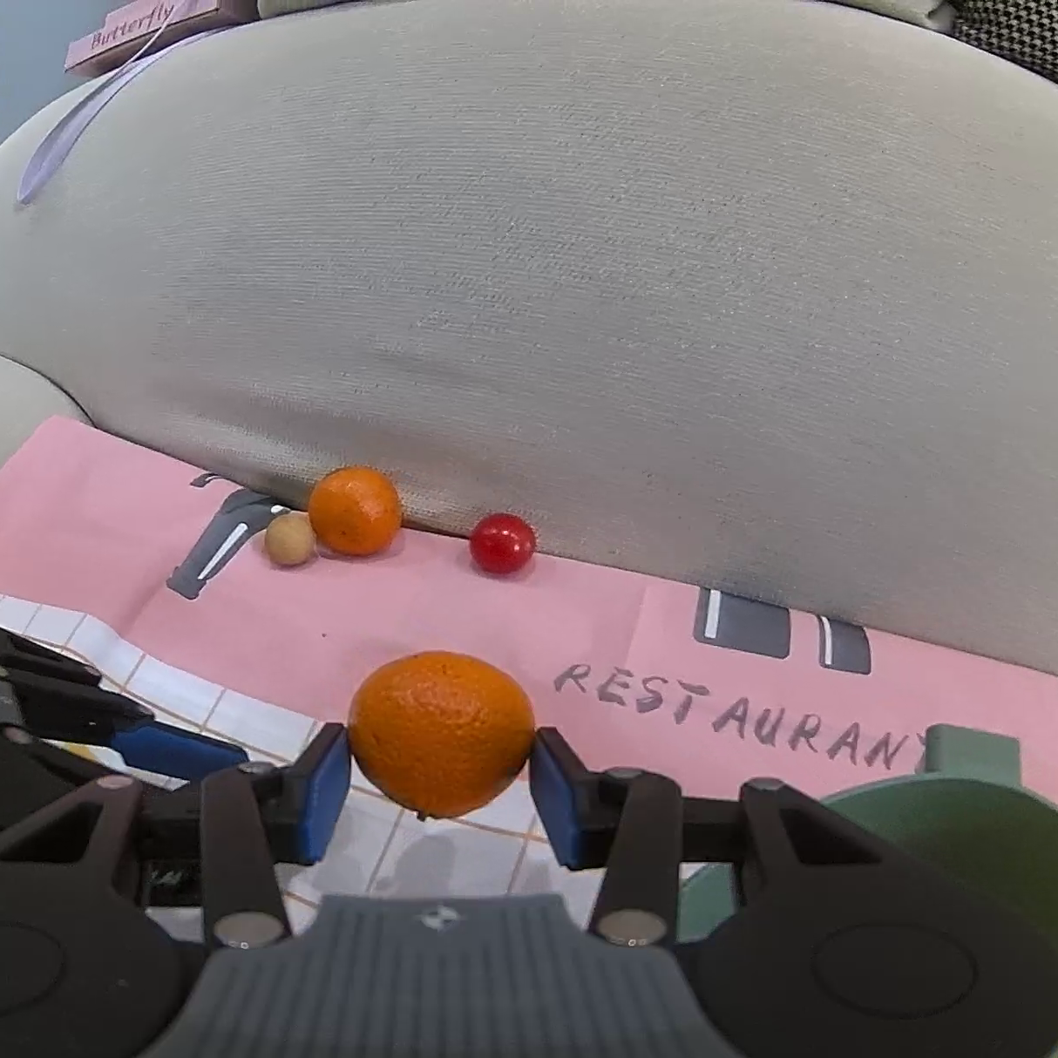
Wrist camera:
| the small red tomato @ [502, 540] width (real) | 0.03 m |
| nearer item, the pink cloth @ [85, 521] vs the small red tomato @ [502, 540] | the small red tomato |
